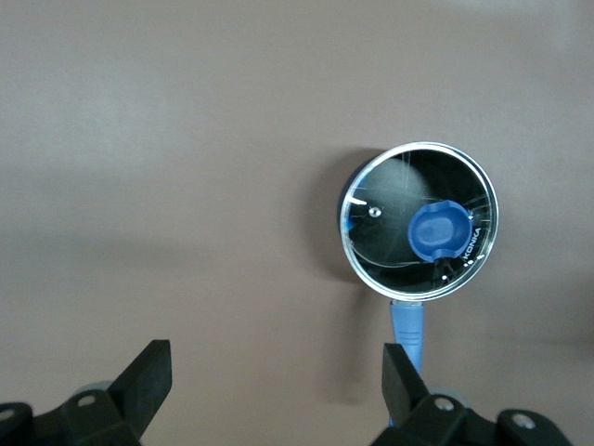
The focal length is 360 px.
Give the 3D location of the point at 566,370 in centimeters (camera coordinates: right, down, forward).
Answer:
(38.3, 20.6, 51.3)

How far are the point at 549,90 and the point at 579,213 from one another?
167mm

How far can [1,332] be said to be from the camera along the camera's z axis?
18.52 inches

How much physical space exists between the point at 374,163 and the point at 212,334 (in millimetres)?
309

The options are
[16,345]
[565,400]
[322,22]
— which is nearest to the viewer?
[322,22]

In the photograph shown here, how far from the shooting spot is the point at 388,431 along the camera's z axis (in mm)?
86

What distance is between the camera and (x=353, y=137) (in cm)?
45.1

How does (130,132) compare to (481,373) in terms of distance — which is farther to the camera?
(481,373)

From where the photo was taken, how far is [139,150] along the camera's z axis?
442mm

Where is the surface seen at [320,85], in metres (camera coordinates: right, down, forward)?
(0.025, -0.173, 0.440)

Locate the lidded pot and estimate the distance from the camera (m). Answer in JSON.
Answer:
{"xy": [419, 220], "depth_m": 0.336}

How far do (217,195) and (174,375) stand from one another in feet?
0.83

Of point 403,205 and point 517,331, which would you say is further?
point 517,331

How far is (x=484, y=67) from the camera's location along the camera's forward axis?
444mm

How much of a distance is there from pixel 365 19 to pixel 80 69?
34.6cm

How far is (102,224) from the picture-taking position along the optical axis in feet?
1.49

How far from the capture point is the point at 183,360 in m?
0.49

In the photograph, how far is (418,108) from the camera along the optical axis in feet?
1.47
